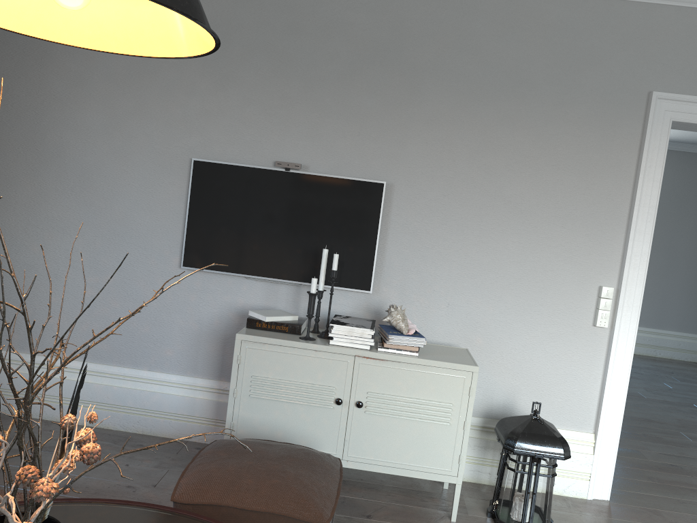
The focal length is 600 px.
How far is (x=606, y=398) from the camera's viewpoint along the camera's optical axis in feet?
10.6

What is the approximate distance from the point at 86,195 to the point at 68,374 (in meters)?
1.02

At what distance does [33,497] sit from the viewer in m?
1.00

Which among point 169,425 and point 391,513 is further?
point 169,425

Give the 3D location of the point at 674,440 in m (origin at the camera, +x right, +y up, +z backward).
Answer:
(2.43, -1.36, -4.49)

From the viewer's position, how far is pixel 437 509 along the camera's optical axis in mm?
2966

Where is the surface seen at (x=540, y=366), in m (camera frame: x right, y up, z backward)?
(1.05, -0.60, -3.30)

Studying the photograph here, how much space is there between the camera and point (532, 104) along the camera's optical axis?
320 centimetres

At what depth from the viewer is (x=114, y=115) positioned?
3.34 meters

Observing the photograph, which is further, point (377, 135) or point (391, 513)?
point (377, 135)

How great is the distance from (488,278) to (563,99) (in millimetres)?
1023

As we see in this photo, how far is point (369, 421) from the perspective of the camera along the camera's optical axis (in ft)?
9.33

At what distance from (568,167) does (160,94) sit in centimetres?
224

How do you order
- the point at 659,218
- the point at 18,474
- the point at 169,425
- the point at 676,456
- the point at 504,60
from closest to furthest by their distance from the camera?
the point at 18,474 → the point at 504,60 → the point at 169,425 → the point at 676,456 → the point at 659,218

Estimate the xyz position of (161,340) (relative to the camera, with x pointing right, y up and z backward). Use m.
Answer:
(-1.06, -0.47, -3.41)

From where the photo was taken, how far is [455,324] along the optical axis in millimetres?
3305

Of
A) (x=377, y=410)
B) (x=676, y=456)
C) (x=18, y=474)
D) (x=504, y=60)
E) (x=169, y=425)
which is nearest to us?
(x=18, y=474)

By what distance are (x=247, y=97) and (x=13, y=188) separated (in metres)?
1.42

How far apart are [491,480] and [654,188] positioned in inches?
70.7

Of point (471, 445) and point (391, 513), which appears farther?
point (471, 445)

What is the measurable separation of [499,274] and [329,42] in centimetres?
155

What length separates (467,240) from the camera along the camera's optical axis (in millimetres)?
3269

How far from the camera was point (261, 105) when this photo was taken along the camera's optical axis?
328cm
